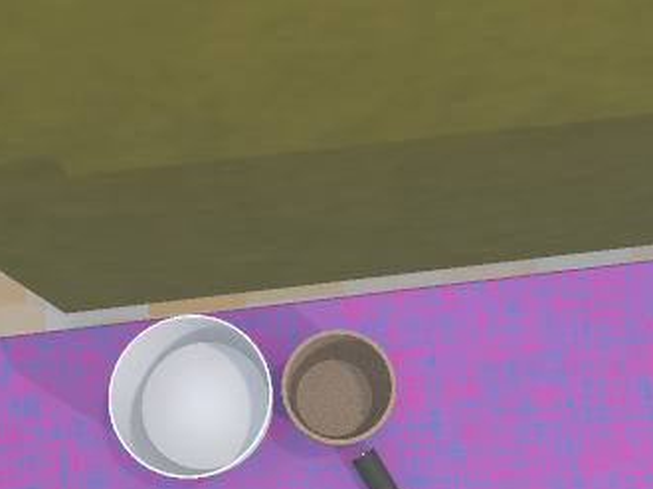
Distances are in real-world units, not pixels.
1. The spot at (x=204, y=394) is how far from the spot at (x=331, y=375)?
about 9.3 centimetres
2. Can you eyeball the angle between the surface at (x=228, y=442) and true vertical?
about 90 deg
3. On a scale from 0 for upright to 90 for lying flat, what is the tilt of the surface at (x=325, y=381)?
about 90 deg
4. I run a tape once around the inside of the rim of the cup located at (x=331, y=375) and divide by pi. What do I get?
about 6.6 centimetres
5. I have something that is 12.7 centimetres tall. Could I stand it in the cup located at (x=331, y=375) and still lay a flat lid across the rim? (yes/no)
no
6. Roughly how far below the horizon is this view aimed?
about 76 deg
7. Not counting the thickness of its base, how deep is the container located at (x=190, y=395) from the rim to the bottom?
about 8.6 centimetres
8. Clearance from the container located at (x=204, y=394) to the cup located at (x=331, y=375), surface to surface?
about 0.6 centimetres
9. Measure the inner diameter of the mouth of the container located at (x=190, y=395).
about 9.9 centimetres
